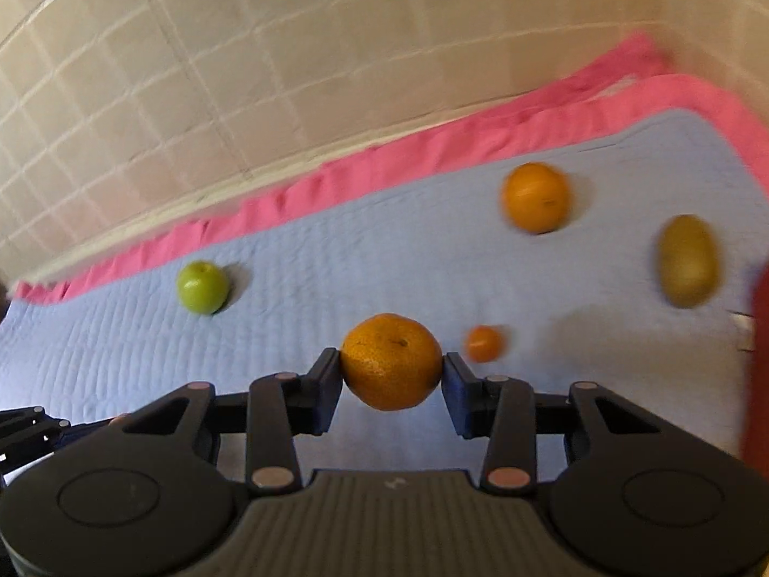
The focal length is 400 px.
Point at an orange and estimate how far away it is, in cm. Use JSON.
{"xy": [389, 356], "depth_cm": 11.9}
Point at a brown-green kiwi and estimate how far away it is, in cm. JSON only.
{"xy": [689, 259], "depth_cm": 22.6}
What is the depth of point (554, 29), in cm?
33.3
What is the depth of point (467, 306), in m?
0.29
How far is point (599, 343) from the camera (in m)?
0.25
